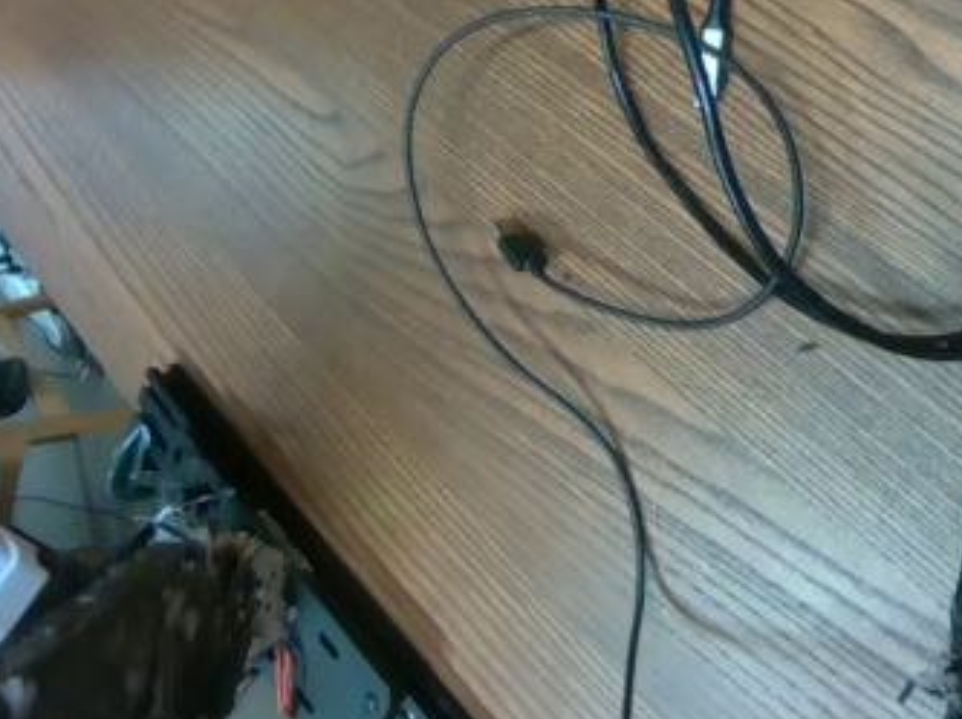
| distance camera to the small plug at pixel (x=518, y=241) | 389 mm |
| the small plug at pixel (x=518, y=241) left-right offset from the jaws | Left 42 mm |
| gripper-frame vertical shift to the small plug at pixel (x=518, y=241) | Down 94 mm |
